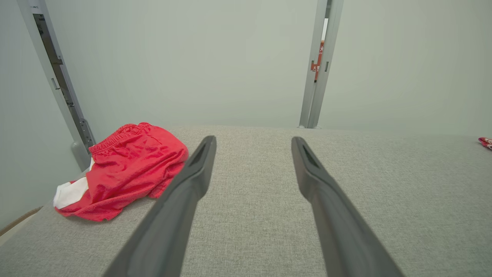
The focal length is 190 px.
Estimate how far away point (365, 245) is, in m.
0.053
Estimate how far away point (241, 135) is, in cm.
43.5
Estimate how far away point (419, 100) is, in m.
0.718
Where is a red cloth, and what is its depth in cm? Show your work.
Location: (140, 156)
Edge pixels: (87, 219), (160, 127)
Apparent size = √((160 − 87)² + (219 − 127)²) = 117 px
Real size ≈ 19.6 cm
Depth = focal length × real size ÷ apparent size = 190 × 19.6 ÷ 117 = 31.8 cm
